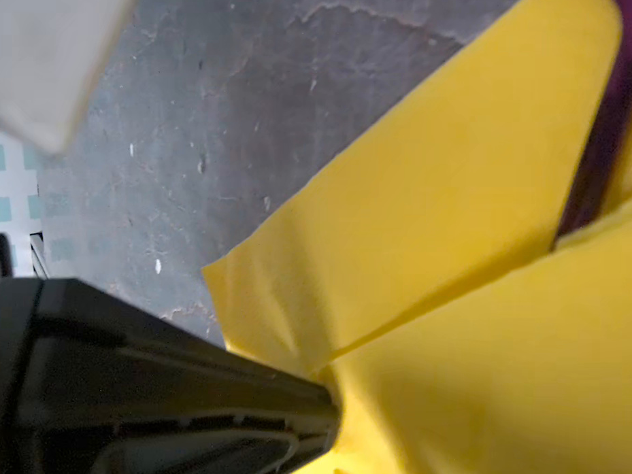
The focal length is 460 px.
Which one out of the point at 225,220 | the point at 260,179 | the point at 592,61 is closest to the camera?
the point at 592,61

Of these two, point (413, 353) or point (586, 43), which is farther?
point (413, 353)

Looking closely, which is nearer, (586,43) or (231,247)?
(586,43)

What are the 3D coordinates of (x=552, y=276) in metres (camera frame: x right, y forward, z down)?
(0.038, 0.078, 0.006)

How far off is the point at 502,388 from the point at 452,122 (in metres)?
0.05

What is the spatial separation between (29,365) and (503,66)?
101 mm

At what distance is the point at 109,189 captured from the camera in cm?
27.7

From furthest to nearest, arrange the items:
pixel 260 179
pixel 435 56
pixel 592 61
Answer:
1. pixel 260 179
2. pixel 435 56
3. pixel 592 61

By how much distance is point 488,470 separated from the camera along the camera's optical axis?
0.286 feet

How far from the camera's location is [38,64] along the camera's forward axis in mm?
60

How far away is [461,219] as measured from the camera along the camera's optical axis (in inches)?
3.64

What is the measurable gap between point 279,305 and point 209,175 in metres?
0.06

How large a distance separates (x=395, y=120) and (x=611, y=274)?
0.05 metres

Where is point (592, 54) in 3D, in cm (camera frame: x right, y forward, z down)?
(4.1, 7.4, -2.5)

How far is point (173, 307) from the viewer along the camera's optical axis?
21.8 cm

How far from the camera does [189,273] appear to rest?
19.9 centimetres

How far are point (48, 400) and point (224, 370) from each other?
4.3cm

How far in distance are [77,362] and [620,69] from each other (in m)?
0.10

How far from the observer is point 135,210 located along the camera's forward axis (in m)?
0.24

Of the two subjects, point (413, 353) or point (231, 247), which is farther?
point (231, 247)

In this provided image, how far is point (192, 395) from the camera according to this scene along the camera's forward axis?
9.8 cm

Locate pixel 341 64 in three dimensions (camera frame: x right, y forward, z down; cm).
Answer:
(0.5, 11.6, -3.9)

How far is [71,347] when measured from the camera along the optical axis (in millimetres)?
90
